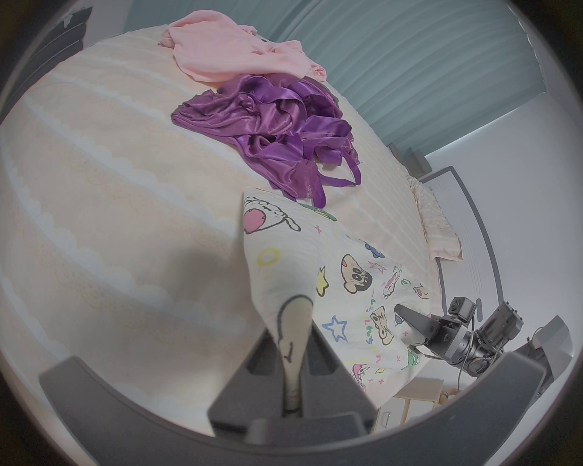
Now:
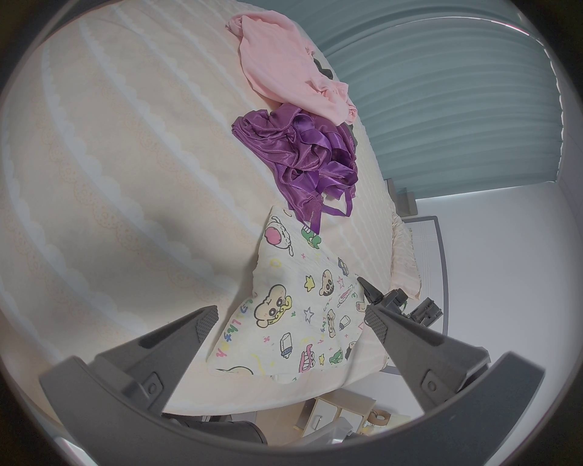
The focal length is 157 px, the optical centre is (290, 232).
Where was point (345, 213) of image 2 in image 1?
[355, 182]
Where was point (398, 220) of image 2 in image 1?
[415, 182]
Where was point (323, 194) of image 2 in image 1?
[317, 163]
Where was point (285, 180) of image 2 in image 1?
[253, 153]
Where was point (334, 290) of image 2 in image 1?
[373, 279]
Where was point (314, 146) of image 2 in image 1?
[279, 102]
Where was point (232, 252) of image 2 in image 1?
[193, 264]
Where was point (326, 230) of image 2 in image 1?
[335, 205]
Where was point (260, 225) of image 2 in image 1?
[233, 218]
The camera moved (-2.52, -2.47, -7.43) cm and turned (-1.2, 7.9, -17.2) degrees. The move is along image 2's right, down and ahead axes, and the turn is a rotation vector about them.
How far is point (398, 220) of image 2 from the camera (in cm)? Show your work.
Match in image 1: (415, 182)
Lens distortion: too large to triangulate
Depth ≈ 116.4 cm
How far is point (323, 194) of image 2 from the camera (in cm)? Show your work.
Match in image 1: (317, 163)
Lens distortion: small
Without the rotation = (317, 163) rotated by (1.2, -7.9, 17.2) degrees = (315, 168)
Shift in y = 168 - 194 = -26 px
Pixels from centre = 168 - 232 = -64 px
Depth = (focal length × move down - pixels from centre × move ahead) / shift = (157 × (-2.47) - (-64) × (-7.43)) / (-26) = (-387.79 - 475.52) / (-26) = -863.31 / (-26) = 33.2 cm
